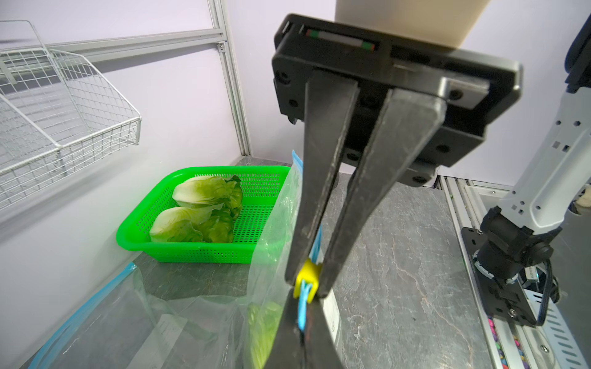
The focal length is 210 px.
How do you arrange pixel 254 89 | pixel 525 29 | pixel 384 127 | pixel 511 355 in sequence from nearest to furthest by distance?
1. pixel 384 127
2. pixel 511 355
3. pixel 525 29
4. pixel 254 89

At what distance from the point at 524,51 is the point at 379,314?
2.094 ft

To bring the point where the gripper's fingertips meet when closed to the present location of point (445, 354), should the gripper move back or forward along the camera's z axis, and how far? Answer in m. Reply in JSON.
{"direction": "forward", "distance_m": 0.229}

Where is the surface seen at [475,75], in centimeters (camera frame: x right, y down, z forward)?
(6.2, -3.5, 7.2)

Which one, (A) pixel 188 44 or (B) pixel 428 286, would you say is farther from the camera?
(A) pixel 188 44

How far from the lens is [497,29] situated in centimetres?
47.4

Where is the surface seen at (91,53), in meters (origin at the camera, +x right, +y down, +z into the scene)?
(-0.368, -0.214, 0.369)

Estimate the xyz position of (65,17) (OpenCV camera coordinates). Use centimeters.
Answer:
(-38.6, -25.6, 34.3)

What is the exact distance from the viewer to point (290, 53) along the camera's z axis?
0.261ft

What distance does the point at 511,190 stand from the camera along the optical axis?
12.84 inches

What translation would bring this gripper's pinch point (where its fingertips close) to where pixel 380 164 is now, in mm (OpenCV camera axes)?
(27, -56, -27)

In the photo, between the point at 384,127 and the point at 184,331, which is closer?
the point at 384,127

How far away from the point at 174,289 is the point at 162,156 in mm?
326

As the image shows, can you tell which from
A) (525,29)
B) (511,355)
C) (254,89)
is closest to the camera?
(511,355)

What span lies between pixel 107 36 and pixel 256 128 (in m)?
0.474

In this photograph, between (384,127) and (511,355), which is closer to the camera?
(384,127)

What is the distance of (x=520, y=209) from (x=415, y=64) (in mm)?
392

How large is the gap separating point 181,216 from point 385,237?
18.49 inches

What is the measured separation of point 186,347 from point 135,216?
10.79 inches

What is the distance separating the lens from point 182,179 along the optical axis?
573 millimetres

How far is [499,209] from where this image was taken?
345 millimetres

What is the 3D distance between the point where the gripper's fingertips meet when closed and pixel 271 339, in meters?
0.036

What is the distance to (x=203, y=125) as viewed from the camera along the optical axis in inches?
26.63

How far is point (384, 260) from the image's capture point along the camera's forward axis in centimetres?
45.5

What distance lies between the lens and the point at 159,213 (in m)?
0.510

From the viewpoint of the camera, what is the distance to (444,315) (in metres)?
0.368

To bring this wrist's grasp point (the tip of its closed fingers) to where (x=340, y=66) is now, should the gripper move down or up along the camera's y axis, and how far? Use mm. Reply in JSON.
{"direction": "up", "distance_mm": 89}
